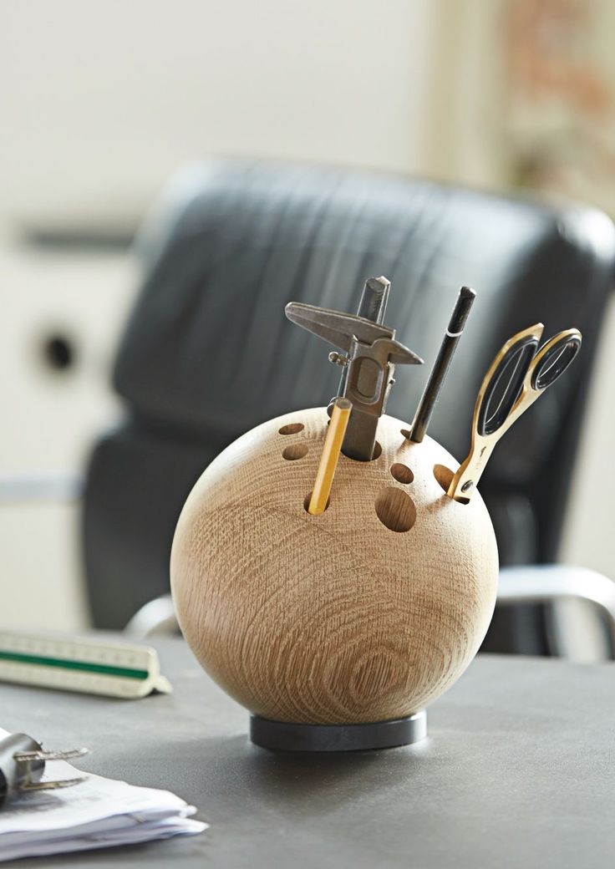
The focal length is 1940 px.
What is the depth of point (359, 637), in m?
0.86
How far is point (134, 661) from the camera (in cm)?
104.3
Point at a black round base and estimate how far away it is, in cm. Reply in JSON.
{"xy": [337, 735], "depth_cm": 90.3}
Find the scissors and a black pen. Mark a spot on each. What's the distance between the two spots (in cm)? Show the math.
Scissors: pixel (510, 394), depth ≈ 91.0 cm
Black pen: pixel (441, 365), depth ≈ 88.8 cm
Difference in the image plane ≈ 3.6 cm
Depth difference = 91.0 - 88.8 = 2.2 cm
Total distance = √(difference in the image plane² + depth difference²) = √(3.6² + 2.2²) = 4.2 cm
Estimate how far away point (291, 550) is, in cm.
86.1
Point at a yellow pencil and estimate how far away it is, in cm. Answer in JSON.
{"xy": [330, 455], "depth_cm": 86.4}
